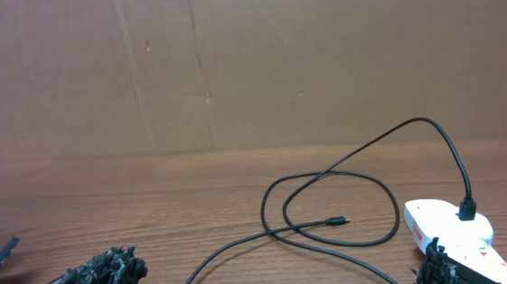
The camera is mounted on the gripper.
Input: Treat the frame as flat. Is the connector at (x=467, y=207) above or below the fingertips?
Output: above
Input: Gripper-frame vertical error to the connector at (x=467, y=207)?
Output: down by 9cm
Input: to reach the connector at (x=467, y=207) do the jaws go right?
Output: yes
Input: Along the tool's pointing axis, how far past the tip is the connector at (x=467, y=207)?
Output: ~17cm
